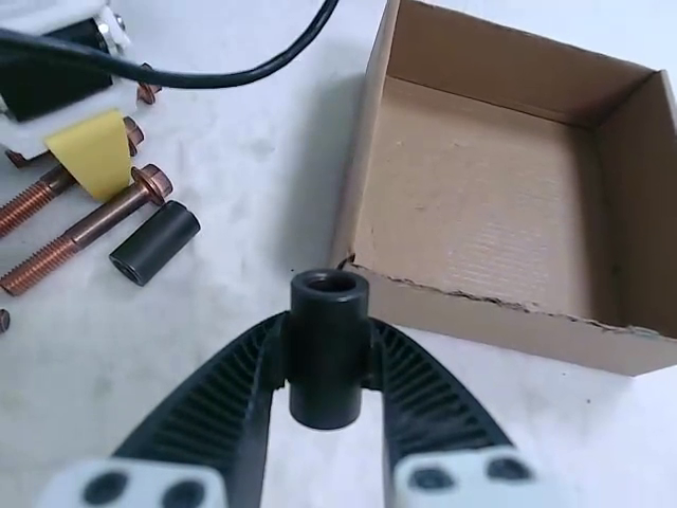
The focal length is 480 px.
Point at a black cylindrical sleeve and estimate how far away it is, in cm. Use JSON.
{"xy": [329, 309], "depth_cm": 11.6}
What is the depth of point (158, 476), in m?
0.074
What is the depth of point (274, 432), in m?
0.186
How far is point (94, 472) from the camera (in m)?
0.074
